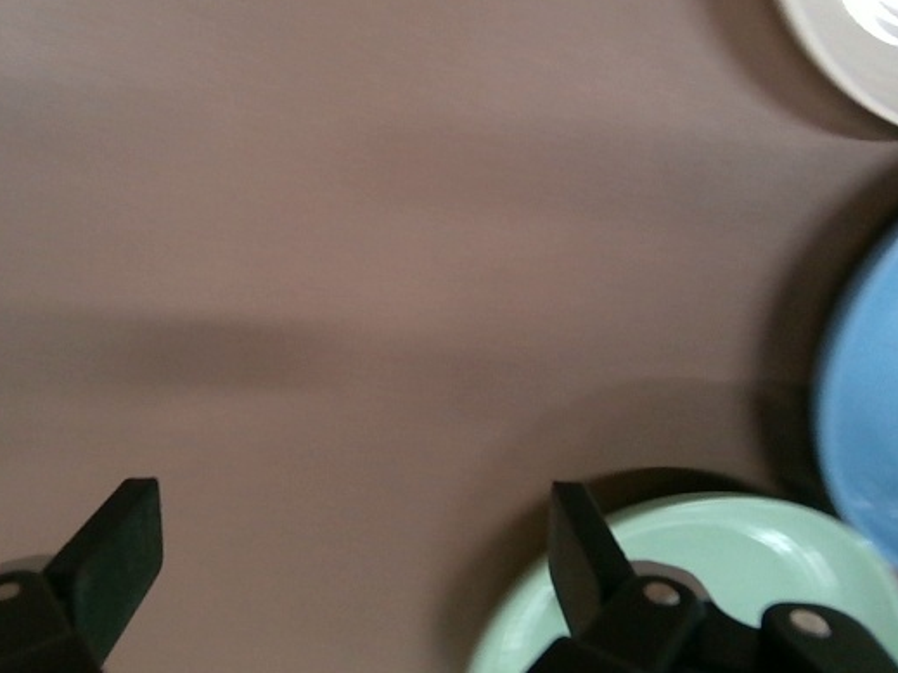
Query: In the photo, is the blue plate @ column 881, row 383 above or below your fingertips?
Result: above
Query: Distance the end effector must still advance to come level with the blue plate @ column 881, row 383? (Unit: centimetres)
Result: 11.5 cm
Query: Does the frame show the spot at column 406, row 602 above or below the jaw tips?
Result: below
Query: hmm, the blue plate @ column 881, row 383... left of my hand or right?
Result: right
